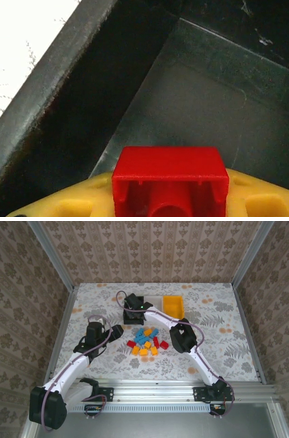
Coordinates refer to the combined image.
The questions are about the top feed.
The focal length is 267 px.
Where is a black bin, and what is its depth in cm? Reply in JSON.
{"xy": [47, 97], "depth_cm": 7.3}
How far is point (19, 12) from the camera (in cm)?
16.3
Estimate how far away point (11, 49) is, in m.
0.156
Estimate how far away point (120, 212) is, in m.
0.072
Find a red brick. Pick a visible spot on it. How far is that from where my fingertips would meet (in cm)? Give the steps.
Where the fingertips would meet: pixel (168, 184), depth: about 9.3 cm
Red brick: pixel (170, 192), depth: about 7.5 cm
Forward = object depth - fingertip depth = 7.5 - 9.3 = -1.8 cm
Right of the fingertips: about 0.0 cm
Down from the fingertips: about -0.5 cm
Total distance = sqrt(forward^2 + right^2 + down^2) = sqrt((-1.8)^2 + 0.0^2 + (-0.5)^2) = 1.9 cm
